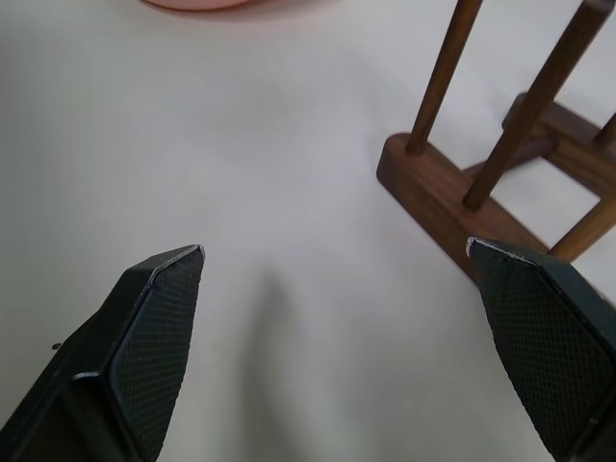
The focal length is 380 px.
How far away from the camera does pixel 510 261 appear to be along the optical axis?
0.08m

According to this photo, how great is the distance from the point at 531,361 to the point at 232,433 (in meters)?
0.08

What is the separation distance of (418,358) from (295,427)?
47mm

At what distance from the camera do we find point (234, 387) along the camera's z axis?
12.1 cm

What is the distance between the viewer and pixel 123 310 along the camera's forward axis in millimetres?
64

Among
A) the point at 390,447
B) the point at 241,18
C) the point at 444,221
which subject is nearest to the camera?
the point at 390,447

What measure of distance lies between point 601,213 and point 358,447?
0.342ft

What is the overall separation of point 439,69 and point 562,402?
0.413ft

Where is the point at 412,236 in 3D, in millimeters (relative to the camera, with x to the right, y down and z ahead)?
(48, 3, 167)

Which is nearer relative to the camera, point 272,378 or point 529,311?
point 529,311

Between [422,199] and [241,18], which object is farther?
[241,18]

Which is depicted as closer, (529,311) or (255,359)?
(529,311)

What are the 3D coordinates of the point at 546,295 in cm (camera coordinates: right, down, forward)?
(4.5, 1.2, 7.0)

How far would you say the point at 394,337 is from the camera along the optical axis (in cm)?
13.5

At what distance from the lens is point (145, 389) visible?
6.5 cm

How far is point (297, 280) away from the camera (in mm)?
148

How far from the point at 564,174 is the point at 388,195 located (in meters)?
0.10

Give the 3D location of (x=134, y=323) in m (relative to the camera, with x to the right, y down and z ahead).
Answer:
(-0.028, 0.015, 0.062)

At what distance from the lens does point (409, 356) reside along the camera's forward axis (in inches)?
5.10

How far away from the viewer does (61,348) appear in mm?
59

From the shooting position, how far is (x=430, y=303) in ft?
0.48

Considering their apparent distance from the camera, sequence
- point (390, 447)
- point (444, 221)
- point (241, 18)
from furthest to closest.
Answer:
1. point (241, 18)
2. point (444, 221)
3. point (390, 447)

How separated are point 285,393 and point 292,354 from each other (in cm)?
1.3
